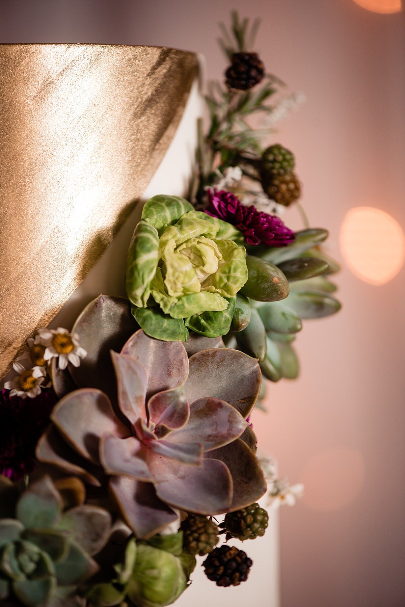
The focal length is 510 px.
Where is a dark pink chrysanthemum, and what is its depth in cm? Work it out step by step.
Pixel: (249, 220)
Opposite edges: (208, 197), (290, 242)
Size in pixels = sqrt((290 - 208)^2 + (242 - 197)^2) = 94 px
True size: about 4.1 cm
Depth = focal length * true size / size in pixels = 510 * 4.1 / 94 = 22.2 cm
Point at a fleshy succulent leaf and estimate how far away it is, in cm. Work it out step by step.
Pixel: (101, 340)
Opposite edges: (90, 387), (112, 297)
Size in pixels = sqrt((112 - 90)^2 + (387 - 297)^2) = 93 px
True size: about 3.5 cm
Depth = focal length * true size / size in pixels = 510 * 3.5 / 93 = 19.2 cm
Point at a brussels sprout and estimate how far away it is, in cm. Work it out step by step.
Pixel: (183, 269)
Opposite edges: (182, 339), (183, 200)
Size in pixels = sqrt((183 - 182)^2 + (339 - 200)^2) = 139 px
True size: about 5.4 cm
Depth = focal length * true size / size in pixels = 510 * 5.4 / 139 = 19.8 cm
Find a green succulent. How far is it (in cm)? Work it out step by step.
Pixel: (282, 301)
Opposite edges: (262, 372), (313, 229)
Size in pixels = sqrt((313 - 262)^2 + (372 - 229)^2) = 152 px
True size: about 7.1 cm
Depth = focal length * true size / size in pixels = 510 * 7.1 / 152 = 23.8 cm
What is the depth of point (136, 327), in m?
0.199
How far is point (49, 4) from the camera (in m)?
0.319
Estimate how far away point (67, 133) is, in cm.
19.2
